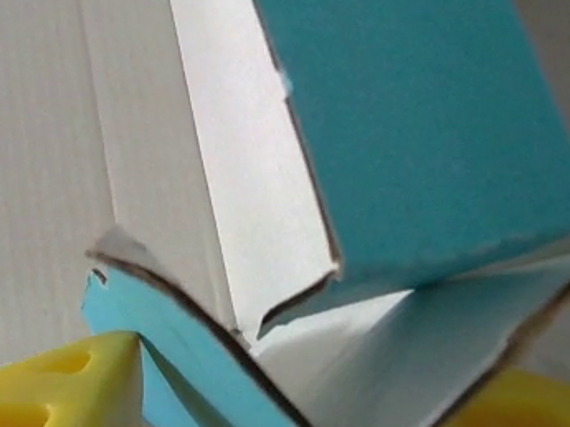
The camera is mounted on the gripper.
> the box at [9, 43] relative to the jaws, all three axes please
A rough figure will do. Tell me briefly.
7 cm to the left, 1 cm up and 12 cm forward.
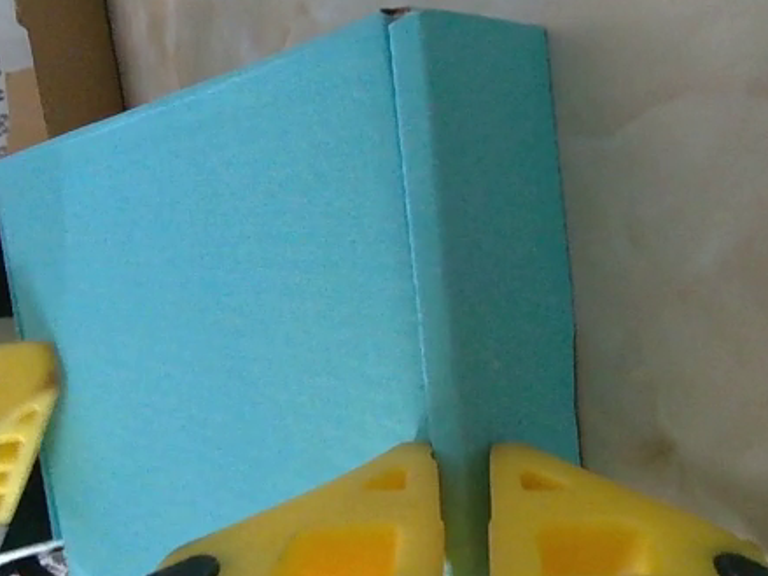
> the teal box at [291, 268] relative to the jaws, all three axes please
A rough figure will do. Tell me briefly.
3 cm to the left, 2 cm up and 3 cm forward.
